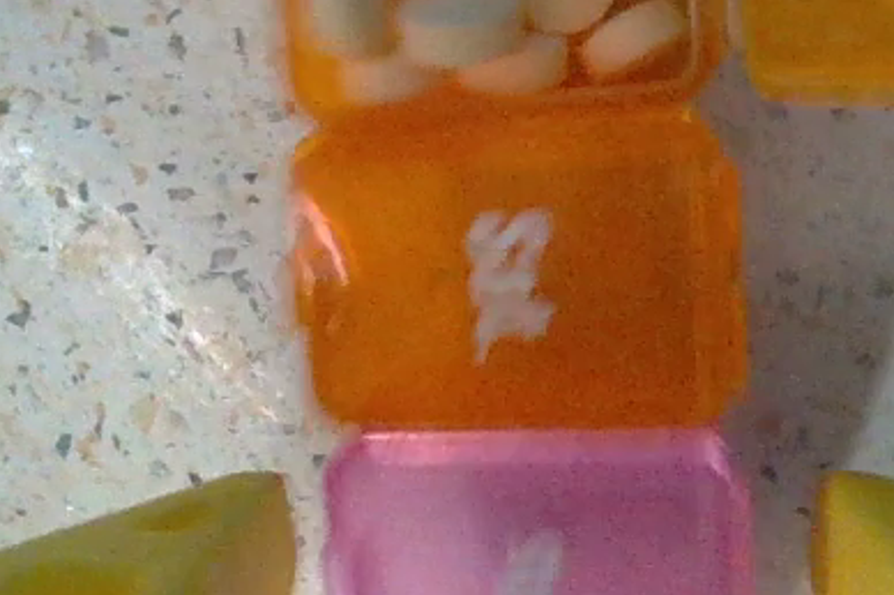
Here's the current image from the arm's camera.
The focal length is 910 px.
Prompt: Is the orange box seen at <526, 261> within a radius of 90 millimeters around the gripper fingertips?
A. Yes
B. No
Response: A.

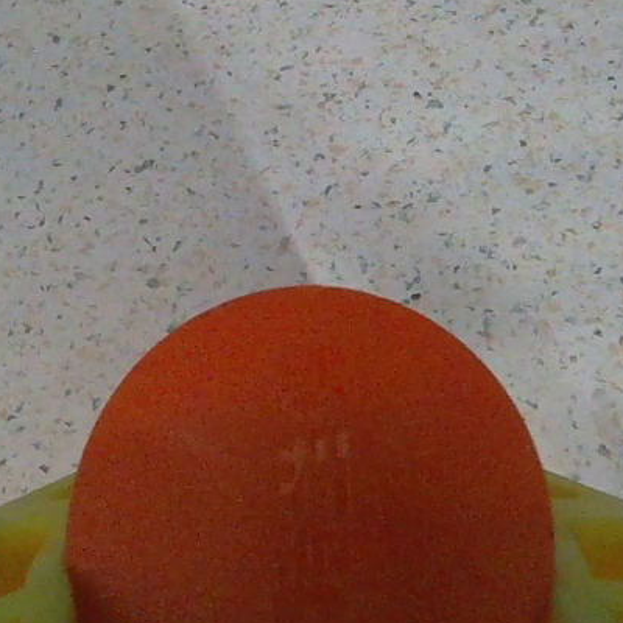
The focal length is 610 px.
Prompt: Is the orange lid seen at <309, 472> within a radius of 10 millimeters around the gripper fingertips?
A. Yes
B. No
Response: B.

